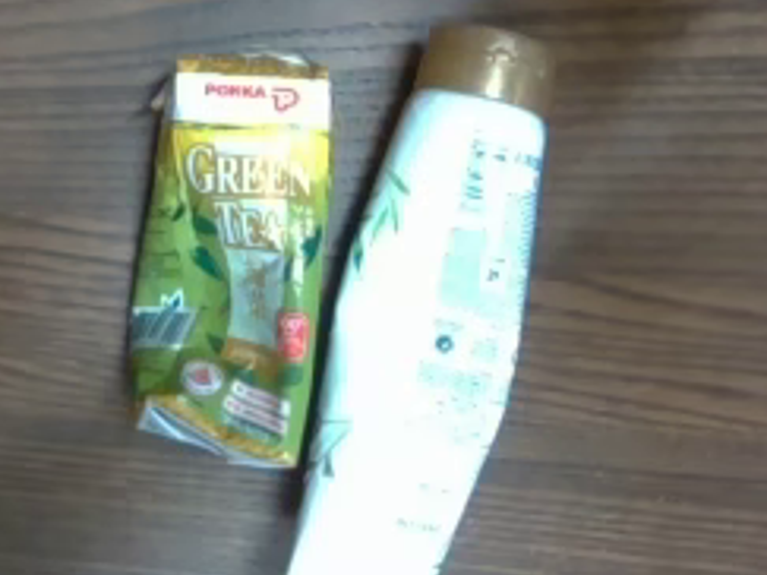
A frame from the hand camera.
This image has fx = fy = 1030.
[request] From the camera's view, does putting your hand on the left side of the packet located at (231,260) and pushing move the packet located at (231,260) toward the white squeeze tube located at (434,279)?
[reply] yes
[request] To make the white squeeze tube located at (434,279) bump the packet located at (231,260) by a sideways shove, should the shove go leftward or rightward, as the camera sees it?
[reply] leftward
